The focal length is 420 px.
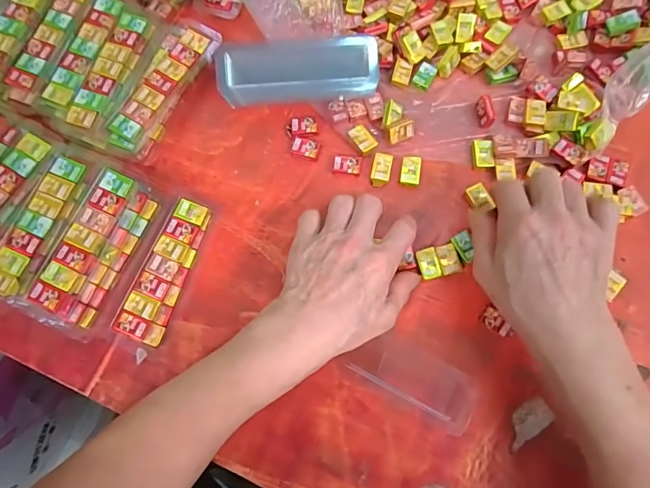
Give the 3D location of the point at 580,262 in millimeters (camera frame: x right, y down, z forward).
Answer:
(168, 12, 278)

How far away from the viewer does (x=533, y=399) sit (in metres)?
0.335

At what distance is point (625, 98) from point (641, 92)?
0.49 inches

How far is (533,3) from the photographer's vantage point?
1.369 ft

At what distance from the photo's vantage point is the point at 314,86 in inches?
15.26

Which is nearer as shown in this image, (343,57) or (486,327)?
(486,327)

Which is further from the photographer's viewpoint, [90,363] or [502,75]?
[502,75]

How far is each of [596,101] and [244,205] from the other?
1.079 ft

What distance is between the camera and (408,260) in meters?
0.359

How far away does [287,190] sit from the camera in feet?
1.264

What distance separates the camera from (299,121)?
0.393m

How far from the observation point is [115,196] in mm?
351

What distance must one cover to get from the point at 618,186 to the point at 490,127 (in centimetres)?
12.0

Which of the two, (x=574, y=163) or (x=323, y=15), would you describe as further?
(x=323, y=15)

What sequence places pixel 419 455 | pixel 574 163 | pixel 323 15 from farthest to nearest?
pixel 323 15
pixel 574 163
pixel 419 455

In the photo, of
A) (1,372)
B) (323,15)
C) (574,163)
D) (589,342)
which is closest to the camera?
(589,342)

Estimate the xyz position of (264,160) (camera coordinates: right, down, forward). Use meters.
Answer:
(-0.056, -0.077, 0.394)

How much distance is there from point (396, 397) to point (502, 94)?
293 millimetres

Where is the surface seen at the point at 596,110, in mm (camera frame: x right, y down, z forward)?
(241, -119, 377)

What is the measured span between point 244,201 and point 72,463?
0.228 m

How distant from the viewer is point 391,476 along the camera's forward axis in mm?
325

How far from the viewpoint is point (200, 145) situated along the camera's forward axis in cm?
39.8

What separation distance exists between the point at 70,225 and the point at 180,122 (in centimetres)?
13.6
